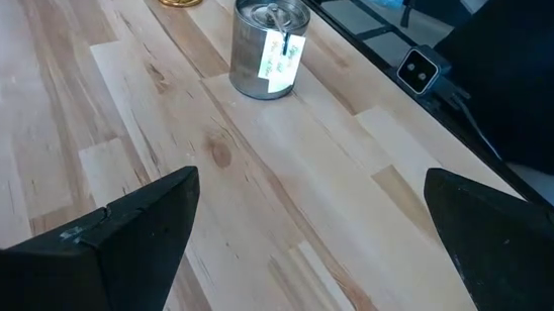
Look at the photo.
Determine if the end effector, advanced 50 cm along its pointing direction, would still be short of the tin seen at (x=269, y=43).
No.
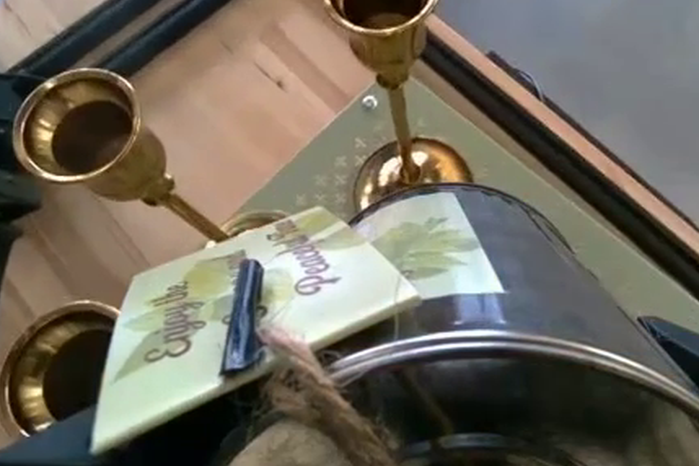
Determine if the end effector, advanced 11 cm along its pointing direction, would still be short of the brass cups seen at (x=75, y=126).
No.
